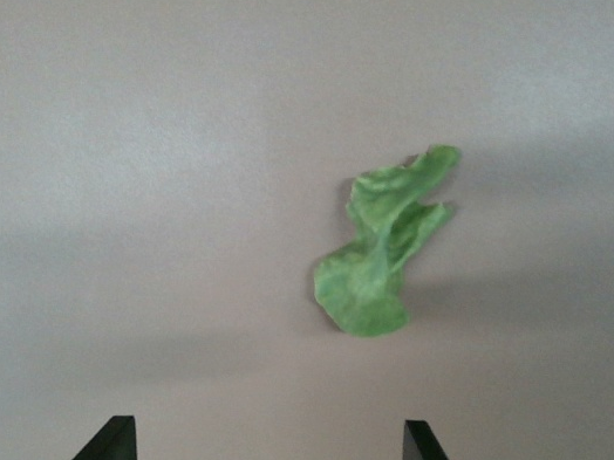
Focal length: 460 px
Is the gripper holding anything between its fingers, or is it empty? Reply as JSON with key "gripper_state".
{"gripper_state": "empty"}

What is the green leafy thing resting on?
It is lying on a plain greyish surface.

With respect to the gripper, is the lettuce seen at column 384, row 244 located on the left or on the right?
right

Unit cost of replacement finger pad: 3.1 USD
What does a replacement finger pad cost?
3.1 USD

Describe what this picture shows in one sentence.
A crinkled green leaf, like a piece of lettuce, lies on a plain greyish surface, with two dark gripper tips at the bottom edge.

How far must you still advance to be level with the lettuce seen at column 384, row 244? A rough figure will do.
about 11 cm

